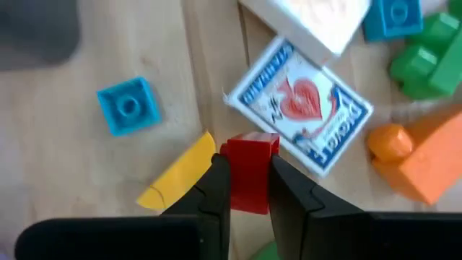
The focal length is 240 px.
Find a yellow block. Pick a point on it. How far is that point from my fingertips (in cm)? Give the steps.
Where the fingertips would meet: pixel (252, 169), depth ≈ 10.9 cm
Yellow block: pixel (185, 172), depth ≈ 16.7 cm
Forward = object depth - fingertip depth = 16.7 - 10.9 = 5.8 cm
Right of the fingertips ≈ -4.2 cm
Down from the fingertips ≈ 1.2 cm
Total distance = √(forward² + right² + down²) = √(5.8² + (-4.2)² + 1.2²) = 7.3 cm
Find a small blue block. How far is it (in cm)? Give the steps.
Position in the image: (127, 101)
Edge pixels: (105, 115), (154, 98)
Apparent size = √((154 - 105)² + (115 - 98)²) = 52 px
True size ≈ 3.7 cm
Depth = focal length × true size / apparent size = 240 × 3.7 / 52 = 17.1 cm
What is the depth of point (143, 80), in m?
0.167
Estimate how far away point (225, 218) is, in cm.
7.2
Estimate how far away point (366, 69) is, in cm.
21.0
